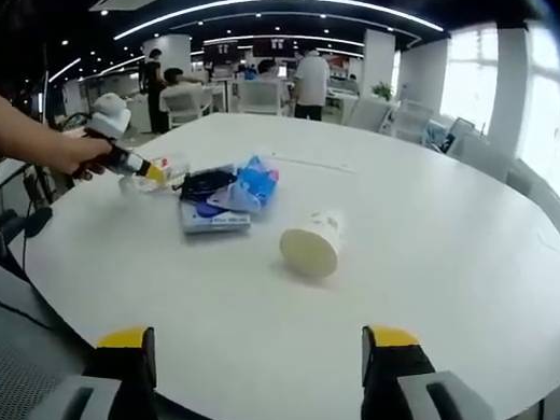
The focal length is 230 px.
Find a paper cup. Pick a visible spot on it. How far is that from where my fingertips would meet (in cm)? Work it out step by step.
Where the fingertips would meet: pixel (275, 324), depth ≈ 12.8 cm
Paper cup: pixel (309, 247), depth ≈ 26.4 cm
Ahead = object depth - fingertip depth = 26.4 - 12.8 = 13.6 cm
Right of the fingertips ≈ 5.1 cm
Down from the fingertips ≈ -3.7 cm
Distance = sqrt(ahead^2 + right^2 + down^2) = sqrt(13.6^2 + 5.1^2 + (-3.7)^2) = 15.0 cm
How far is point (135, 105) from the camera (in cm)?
368.8
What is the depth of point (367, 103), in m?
1.271
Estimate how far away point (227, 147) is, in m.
0.667
